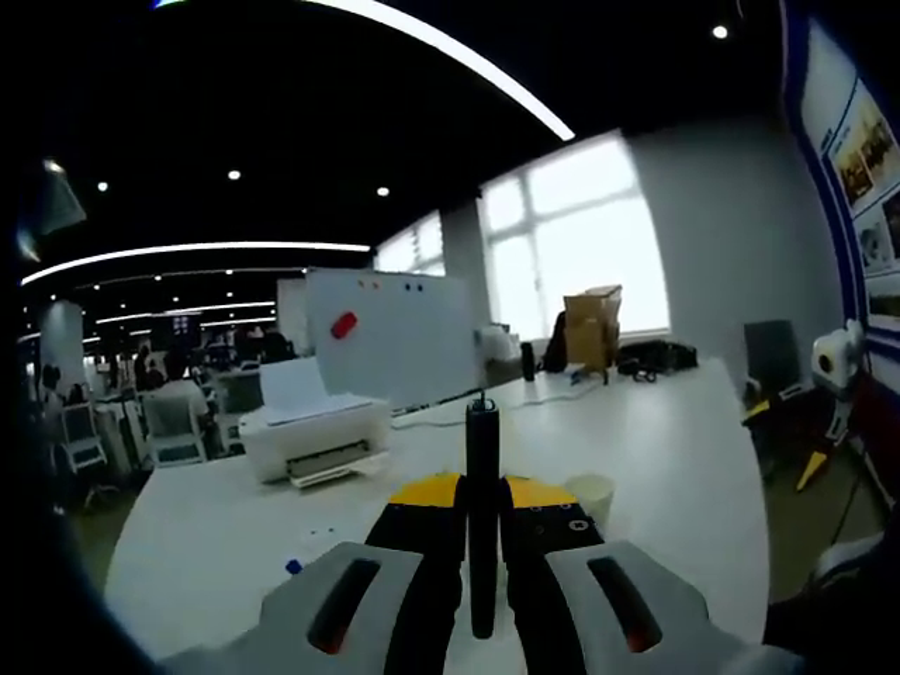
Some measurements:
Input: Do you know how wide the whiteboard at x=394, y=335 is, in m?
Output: 0.603m.
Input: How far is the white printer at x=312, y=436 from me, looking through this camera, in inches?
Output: 24.9in.
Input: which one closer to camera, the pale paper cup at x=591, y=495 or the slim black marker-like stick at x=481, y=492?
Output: The slim black marker-like stick.
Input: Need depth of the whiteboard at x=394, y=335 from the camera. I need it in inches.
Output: 48.8in.
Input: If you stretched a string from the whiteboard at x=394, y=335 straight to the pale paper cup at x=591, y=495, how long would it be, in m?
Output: 1.063m.
